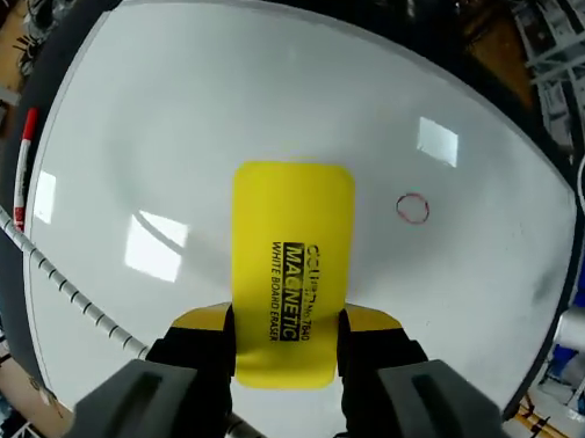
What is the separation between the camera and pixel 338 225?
97 mm

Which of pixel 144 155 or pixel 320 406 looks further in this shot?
pixel 320 406

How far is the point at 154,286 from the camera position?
0.172 m

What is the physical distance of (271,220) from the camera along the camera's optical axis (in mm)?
94

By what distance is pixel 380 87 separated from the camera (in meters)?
0.184

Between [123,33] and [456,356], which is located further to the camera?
[456,356]

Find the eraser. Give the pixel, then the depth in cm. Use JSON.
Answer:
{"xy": [291, 272], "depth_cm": 9.6}

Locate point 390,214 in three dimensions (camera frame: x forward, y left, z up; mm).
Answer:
(190, -80, 2)

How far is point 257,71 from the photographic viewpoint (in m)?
0.173

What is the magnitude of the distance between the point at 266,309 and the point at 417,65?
251 millimetres

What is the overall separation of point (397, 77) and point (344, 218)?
176mm

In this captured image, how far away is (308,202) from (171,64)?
0.604ft

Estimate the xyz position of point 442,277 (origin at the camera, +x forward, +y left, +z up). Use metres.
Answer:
(0.199, -0.145, -0.059)

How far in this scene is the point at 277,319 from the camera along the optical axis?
0.097 meters

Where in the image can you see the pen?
(21, 167)

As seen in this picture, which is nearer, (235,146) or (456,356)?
(235,146)

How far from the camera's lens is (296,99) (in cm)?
17.7

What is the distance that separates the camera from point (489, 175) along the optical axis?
0.201 metres

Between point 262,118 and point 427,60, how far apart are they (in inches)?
7.41
